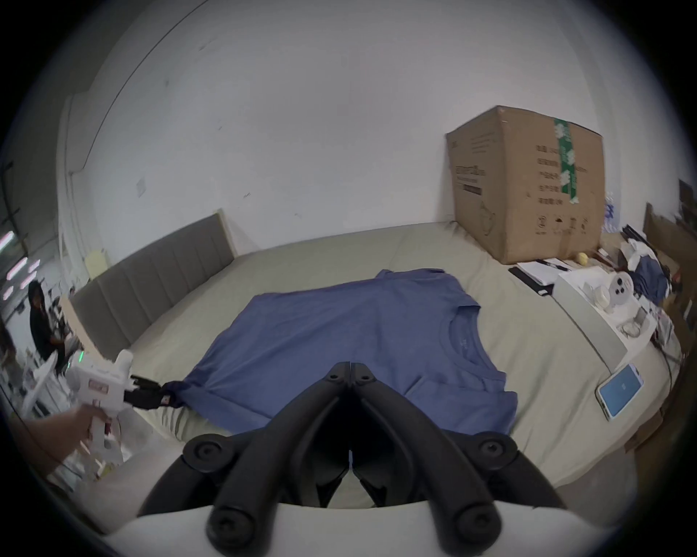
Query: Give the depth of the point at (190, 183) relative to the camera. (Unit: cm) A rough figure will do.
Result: It's roughly 121cm from the lens.
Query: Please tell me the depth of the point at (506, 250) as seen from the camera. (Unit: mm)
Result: It's 528mm away.
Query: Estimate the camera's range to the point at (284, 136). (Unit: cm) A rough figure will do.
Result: Roughly 100cm from the viewpoint.
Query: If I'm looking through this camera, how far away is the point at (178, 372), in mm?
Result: The point at (178, 372) sits about 396mm away.
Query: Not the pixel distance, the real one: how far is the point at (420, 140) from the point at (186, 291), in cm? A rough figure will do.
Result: 154cm or so.
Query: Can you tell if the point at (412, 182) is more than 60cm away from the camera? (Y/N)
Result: Y.
